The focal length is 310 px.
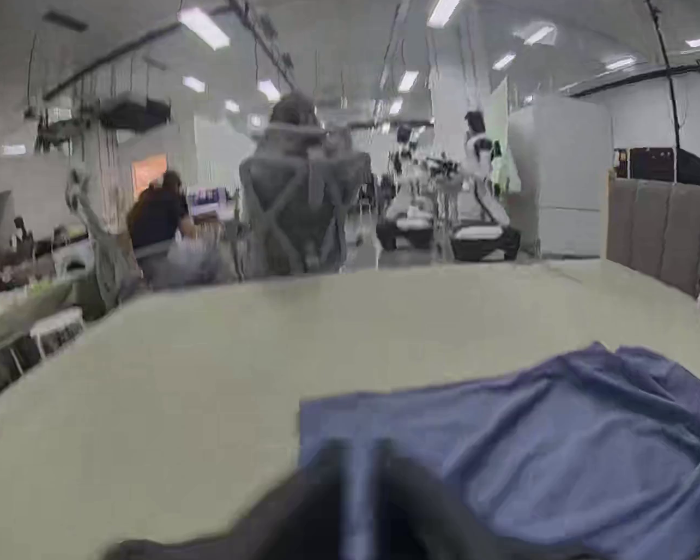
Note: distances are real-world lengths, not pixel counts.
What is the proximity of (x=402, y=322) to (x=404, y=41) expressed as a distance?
24.964ft

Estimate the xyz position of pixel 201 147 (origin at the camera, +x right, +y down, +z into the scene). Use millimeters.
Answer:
(-3277, -3001, 6063)

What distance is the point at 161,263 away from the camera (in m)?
1.41

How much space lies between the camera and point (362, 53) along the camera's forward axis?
629.2cm

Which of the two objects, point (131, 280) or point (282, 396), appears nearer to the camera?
point (282, 396)

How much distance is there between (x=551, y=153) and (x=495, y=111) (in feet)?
3.93

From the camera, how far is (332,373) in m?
0.48

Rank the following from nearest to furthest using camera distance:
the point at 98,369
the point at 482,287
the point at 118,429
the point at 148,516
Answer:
the point at 148,516 → the point at 118,429 → the point at 98,369 → the point at 482,287

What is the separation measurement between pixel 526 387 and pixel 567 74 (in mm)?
9265

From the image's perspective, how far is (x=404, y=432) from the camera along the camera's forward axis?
32.1 centimetres

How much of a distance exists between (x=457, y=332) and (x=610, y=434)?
0.35 m

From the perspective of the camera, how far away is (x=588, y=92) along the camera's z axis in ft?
18.29

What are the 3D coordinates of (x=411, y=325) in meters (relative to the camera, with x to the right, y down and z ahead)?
(0.128, 0.093, 0.630)

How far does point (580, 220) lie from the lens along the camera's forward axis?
270.6 centimetres

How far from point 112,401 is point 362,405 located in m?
0.45

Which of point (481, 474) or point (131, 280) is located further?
point (131, 280)

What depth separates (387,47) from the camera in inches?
239.30

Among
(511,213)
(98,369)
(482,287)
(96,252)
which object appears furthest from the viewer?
(511,213)

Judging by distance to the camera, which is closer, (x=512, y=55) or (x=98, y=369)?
(x=98, y=369)

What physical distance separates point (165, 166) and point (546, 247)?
739.9 cm

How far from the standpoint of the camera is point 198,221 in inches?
72.85

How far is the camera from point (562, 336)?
504mm

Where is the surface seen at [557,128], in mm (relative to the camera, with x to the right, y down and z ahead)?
(2094, -1604, 2493)
